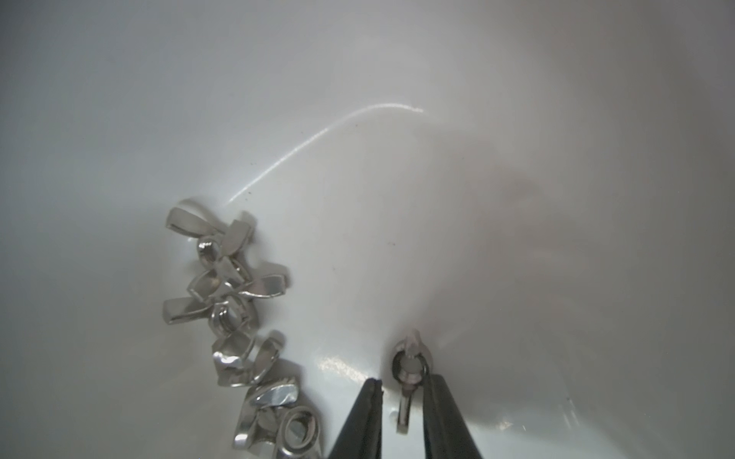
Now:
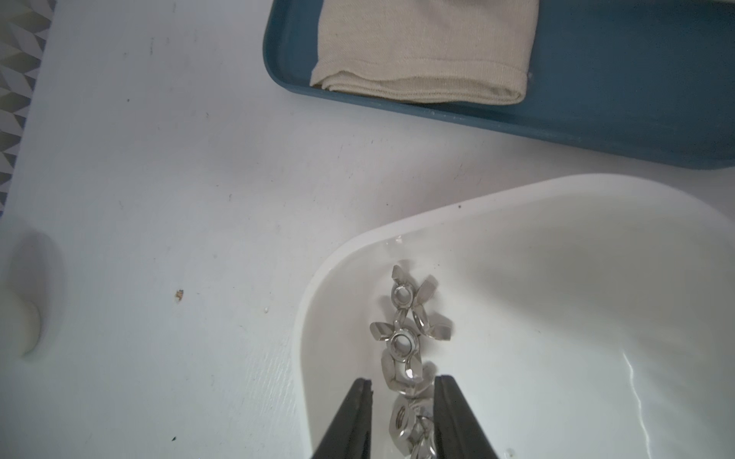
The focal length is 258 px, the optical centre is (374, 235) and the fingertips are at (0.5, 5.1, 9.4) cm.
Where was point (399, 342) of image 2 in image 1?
[230, 316]
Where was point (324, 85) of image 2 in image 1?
out of view
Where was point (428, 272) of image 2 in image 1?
[238, 208]
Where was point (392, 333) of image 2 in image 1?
[205, 308]
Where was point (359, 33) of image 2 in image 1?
out of view
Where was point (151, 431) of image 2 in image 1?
out of view
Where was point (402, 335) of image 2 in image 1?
[227, 306]
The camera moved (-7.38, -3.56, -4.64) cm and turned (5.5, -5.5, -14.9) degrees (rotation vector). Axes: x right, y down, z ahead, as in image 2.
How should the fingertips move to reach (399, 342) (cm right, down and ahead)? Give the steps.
Same point in image 1: (230, 316)
Lens distortion: small
With the camera's turn undone = (230, 316) rotated by (-5.5, 5.5, 14.9) degrees = (239, 303)
Disparity in x = 239 - 399 = -160 px
Pixels from centre = 239 - 374 = -135 px
Depth = (focal length · move right - pixels from centre · move ahead) / disparity = (258 · (-7.38) - (-135) · (-4.64)) / (-160) = (-1904.04 - 626.4) / (-160) = -2530.44 / (-160) = 15.8 cm
Right of the camera ≈ 1.5 cm
Down from the camera ≈ 6.1 cm
Offset = (right, down, depth) - fingertips = (1.5, 6.1, 15.8) - (0.5, 5.1, 9.4) = (1.0, 1.0, 6.4) cm
Would the fingertips close on that exact spot? no
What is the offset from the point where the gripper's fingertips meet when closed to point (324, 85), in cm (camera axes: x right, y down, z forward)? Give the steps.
Same point in image 1: out of view, so can't triangulate
Depth by eye ≈ 17.4 cm
Right of the camera ≈ -3.4 cm
Down from the camera ≈ -9.5 cm
Offset = (right, down, depth) - fingertips = (-3.4, -9.5, 17.4) - (0.5, 5.1, 9.4) = (-3.9, -14.6, 8.0) cm
Would the fingertips close on that exact spot? no
